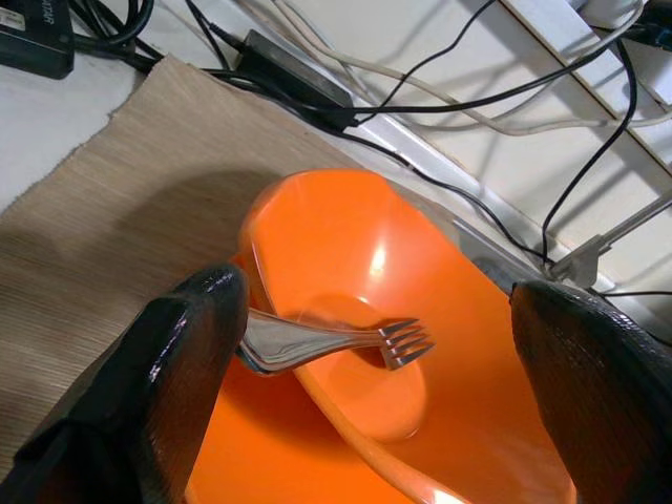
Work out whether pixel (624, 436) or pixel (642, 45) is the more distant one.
pixel (642, 45)
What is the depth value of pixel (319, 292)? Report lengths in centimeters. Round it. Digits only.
25
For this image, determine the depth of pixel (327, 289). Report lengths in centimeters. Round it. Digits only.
26
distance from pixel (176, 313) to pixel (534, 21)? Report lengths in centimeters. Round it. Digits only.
49
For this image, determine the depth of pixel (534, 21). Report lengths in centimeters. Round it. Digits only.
43
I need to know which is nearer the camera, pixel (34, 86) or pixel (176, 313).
pixel (176, 313)
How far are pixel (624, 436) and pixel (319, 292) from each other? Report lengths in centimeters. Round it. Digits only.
20
